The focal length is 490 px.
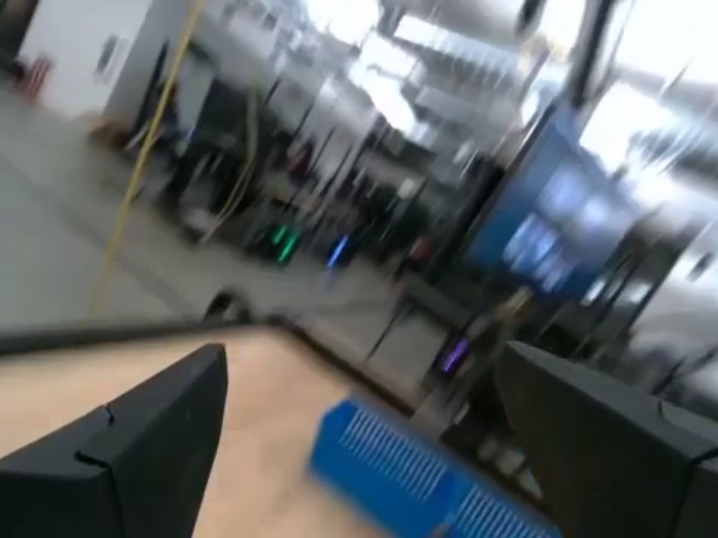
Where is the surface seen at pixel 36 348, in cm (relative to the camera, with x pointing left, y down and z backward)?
(29.1, 7.2, -41.0)

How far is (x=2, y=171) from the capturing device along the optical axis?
3.307 meters

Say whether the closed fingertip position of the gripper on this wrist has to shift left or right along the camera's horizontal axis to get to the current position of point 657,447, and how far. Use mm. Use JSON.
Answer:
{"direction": "right", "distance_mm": 39}

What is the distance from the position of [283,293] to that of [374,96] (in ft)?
7.251

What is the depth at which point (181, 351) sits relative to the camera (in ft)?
1.885

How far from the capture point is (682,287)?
4.295 meters

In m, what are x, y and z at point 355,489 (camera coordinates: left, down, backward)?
(0.004, 0.216, -0.473)

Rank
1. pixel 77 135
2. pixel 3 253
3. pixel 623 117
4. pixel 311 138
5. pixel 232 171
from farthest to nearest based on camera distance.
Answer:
1. pixel 77 135
2. pixel 311 138
3. pixel 232 171
4. pixel 623 117
5. pixel 3 253

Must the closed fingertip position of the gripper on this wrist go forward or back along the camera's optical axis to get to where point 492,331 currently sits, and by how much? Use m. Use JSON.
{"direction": "forward", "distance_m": 0.481}

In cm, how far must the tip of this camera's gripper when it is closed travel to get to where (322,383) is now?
64.1

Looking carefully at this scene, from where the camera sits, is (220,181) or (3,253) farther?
(220,181)

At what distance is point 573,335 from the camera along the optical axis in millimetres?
584

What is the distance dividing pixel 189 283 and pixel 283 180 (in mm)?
2053

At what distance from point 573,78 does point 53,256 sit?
3.958m

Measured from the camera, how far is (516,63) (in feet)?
15.371

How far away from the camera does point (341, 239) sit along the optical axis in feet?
17.251

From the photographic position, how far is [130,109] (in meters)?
5.451

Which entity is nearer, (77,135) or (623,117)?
(623,117)

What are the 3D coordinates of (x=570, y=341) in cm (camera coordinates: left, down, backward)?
(-24.6, 8.5, -58.9)

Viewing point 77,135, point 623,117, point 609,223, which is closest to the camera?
point 609,223

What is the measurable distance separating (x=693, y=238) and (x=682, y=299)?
518 mm

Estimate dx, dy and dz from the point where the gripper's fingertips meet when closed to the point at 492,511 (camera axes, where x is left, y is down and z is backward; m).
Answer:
(-0.141, 0.239, -0.416)

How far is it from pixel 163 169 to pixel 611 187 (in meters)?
4.553

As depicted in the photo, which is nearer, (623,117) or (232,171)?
(623,117)

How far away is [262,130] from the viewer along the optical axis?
15.997 ft

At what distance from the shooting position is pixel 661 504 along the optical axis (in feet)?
0.217

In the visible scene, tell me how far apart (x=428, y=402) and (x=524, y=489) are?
19.1cm
